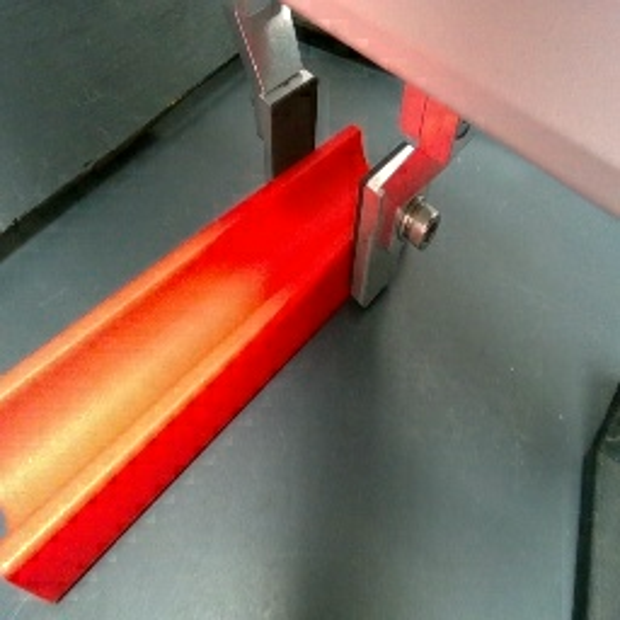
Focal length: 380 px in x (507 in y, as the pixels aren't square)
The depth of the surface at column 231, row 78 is 9 in.
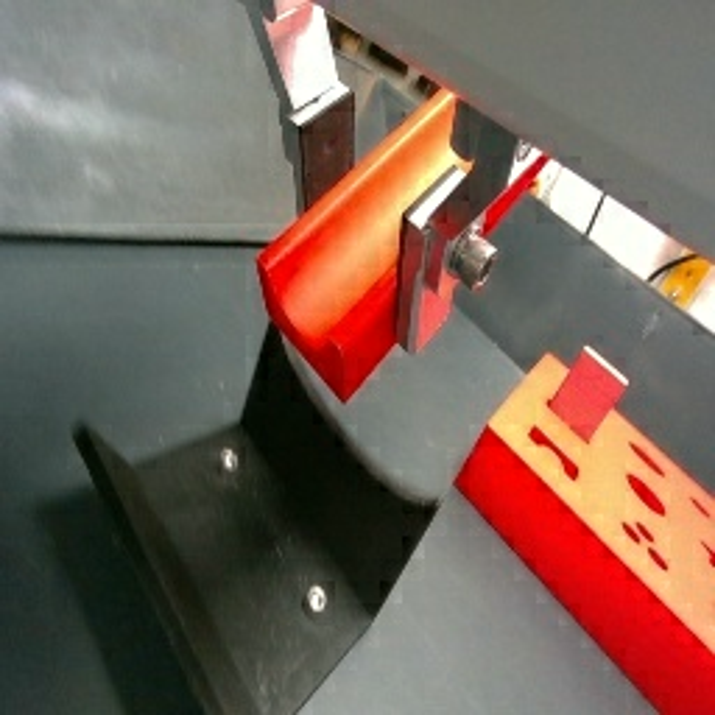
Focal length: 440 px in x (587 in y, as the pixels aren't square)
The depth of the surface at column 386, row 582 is 8 in.
